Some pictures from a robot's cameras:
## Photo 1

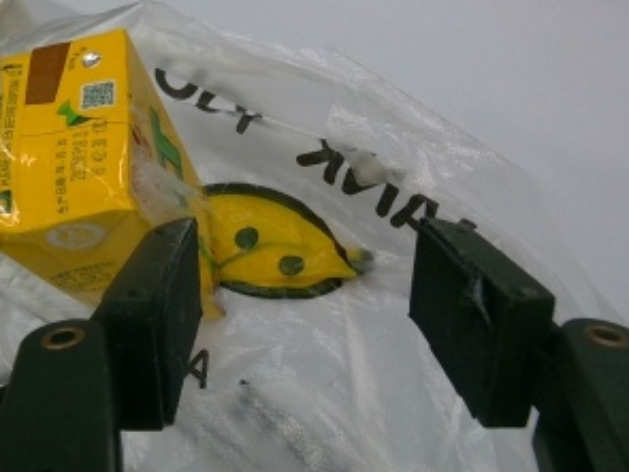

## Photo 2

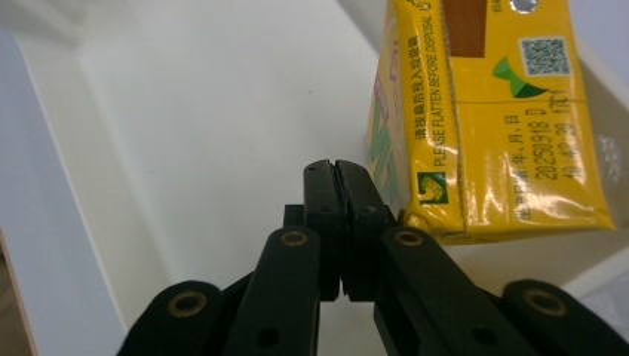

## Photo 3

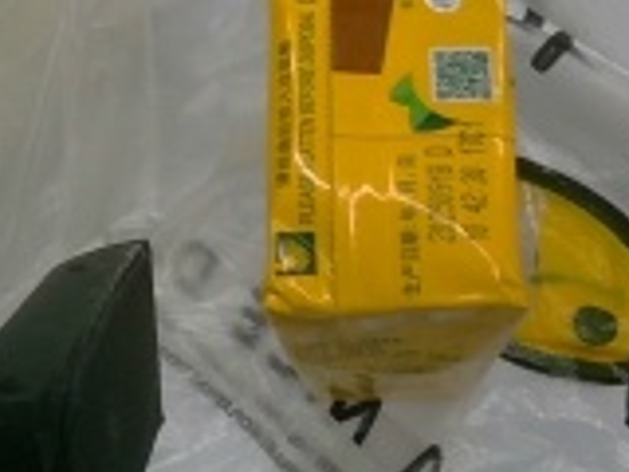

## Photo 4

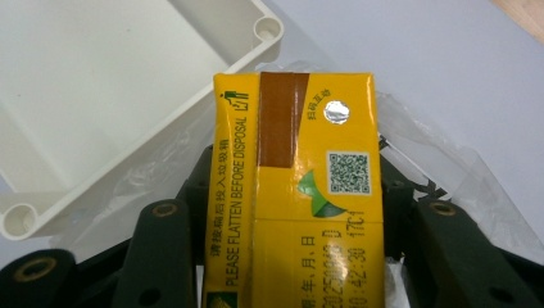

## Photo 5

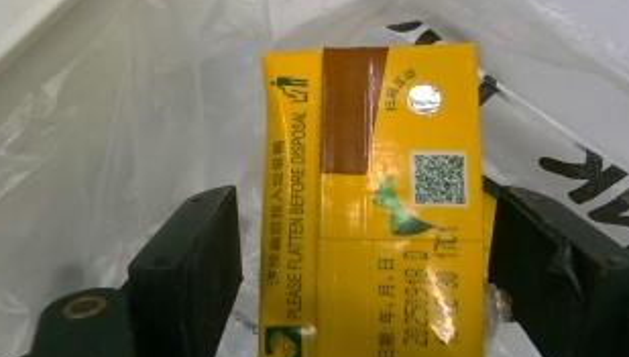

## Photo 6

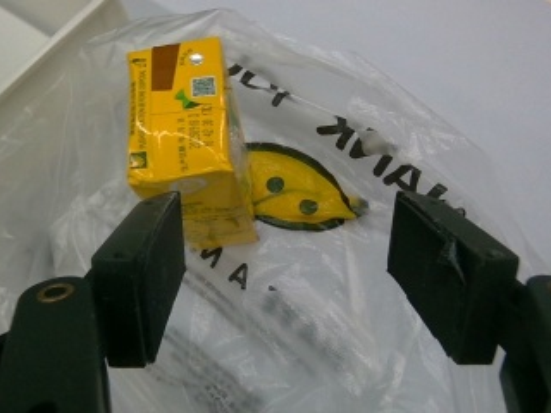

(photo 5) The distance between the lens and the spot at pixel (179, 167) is 0.174m.
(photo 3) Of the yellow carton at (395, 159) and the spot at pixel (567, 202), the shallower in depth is the yellow carton at (395, 159).
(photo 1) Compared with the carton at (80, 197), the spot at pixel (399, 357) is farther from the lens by 0.084m.
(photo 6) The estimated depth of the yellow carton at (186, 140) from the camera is 0.140m.
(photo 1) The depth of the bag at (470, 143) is 0.183m.
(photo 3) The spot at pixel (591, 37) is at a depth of 0.227m.
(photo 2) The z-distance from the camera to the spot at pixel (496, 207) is 0.089m.
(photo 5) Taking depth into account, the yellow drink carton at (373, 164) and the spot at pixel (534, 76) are 0.110m apart.
